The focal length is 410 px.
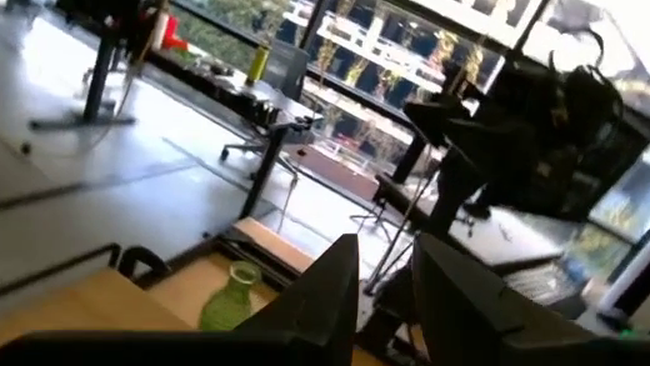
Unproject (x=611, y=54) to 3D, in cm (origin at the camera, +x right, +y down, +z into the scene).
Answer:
(216.5, -97.2, 290.5)

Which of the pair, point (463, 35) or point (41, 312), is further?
point (463, 35)

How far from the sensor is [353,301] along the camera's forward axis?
75mm

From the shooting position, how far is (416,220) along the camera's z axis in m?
1.142

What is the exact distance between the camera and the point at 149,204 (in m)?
2.374

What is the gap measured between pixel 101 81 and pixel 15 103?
20.69 inches

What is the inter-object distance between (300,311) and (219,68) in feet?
8.676

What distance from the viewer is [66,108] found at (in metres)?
2.929

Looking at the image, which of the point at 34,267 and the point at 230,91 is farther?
the point at 230,91

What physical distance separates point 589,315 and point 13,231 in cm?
223.1

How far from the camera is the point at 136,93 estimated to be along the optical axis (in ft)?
12.355

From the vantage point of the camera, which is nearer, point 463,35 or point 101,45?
point 101,45

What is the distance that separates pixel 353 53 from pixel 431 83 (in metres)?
0.710

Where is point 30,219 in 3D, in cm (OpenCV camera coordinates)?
(-132.4, 16.3, 187.8)

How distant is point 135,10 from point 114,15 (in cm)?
11.9

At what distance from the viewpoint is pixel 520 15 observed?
3032 millimetres

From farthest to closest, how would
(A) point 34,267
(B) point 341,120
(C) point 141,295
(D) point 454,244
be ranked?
(B) point 341,120, (A) point 34,267, (D) point 454,244, (C) point 141,295

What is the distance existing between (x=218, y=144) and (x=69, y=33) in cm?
200.0

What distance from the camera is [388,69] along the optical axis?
3.369 meters

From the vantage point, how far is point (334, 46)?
343.1 centimetres

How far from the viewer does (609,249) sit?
320.0 cm

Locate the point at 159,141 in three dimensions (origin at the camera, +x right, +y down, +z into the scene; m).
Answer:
(-1.248, -0.313, 3.119)

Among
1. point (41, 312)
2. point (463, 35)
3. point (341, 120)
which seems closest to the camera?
point (41, 312)
